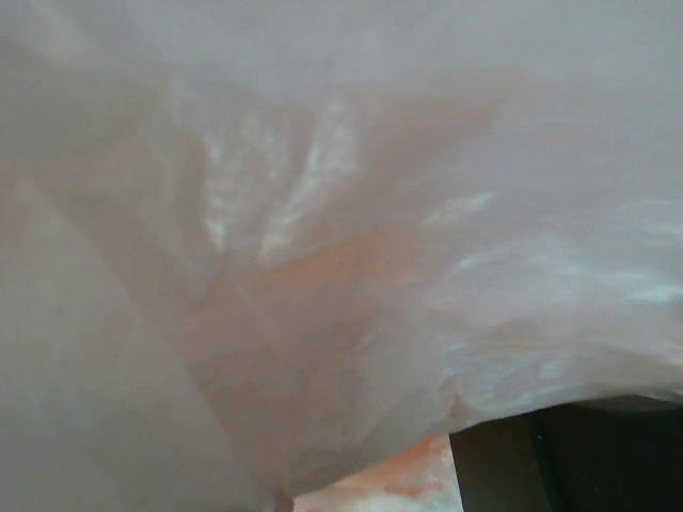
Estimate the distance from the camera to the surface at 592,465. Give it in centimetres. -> 3.1
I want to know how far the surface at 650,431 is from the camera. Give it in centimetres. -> 3.3
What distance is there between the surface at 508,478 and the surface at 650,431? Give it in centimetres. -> 1.5
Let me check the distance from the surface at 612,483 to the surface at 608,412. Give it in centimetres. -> 0.6
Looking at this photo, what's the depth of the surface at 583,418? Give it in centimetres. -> 3.2
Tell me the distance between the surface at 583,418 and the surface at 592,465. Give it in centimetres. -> 0.3
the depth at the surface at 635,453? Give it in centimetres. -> 3.1
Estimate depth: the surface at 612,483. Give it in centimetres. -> 3.0
